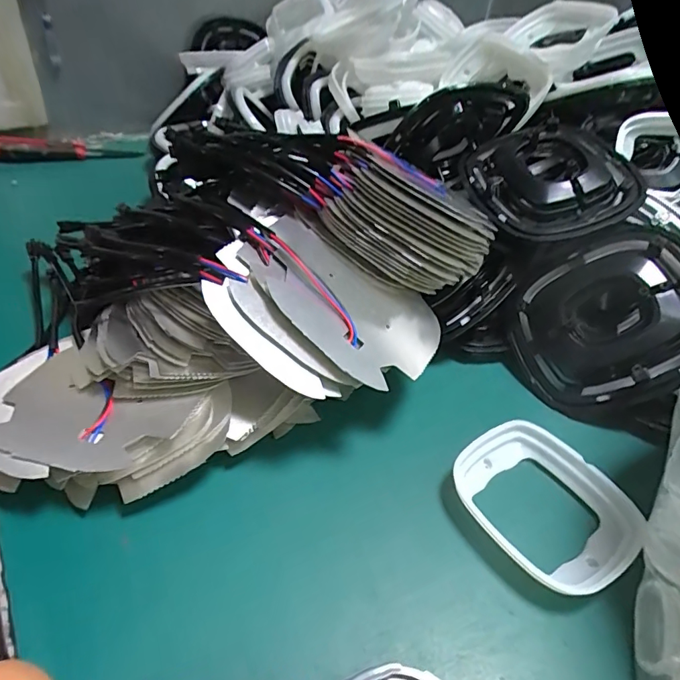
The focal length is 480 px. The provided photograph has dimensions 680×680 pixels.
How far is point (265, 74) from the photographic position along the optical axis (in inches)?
24.63

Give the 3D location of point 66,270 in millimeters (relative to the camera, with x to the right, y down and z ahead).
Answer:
(-240, -61, 425)

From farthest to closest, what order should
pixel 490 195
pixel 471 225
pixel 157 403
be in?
pixel 490 195, pixel 471 225, pixel 157 403

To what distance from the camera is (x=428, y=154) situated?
458mm

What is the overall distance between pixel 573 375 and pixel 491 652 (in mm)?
211

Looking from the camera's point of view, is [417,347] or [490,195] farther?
[490,195]

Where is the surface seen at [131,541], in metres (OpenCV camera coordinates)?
(-0.120, 0.116, 0.279)

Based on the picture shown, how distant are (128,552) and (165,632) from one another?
0.160 feet

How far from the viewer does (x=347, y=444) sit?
335 mm

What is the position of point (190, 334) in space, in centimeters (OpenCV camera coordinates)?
(-9.5, -0.3, 30.9)

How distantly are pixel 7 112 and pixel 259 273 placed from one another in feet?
1.831

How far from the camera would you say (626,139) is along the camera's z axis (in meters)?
0.480

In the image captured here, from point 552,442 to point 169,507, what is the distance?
0.255 meters

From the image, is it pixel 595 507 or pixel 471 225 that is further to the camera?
pixel 471 225

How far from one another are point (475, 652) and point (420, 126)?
1.294 ft

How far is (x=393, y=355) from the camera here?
31.1 cm

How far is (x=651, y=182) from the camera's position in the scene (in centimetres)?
47.6

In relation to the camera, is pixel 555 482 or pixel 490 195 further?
pixel 490 195

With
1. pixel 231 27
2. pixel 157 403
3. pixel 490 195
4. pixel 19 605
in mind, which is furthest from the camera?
pixel 231 27

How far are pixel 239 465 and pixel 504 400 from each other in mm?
213

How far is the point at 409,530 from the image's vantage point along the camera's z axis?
300mm

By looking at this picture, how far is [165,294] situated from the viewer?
0.322 m

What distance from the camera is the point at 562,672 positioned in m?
0.244
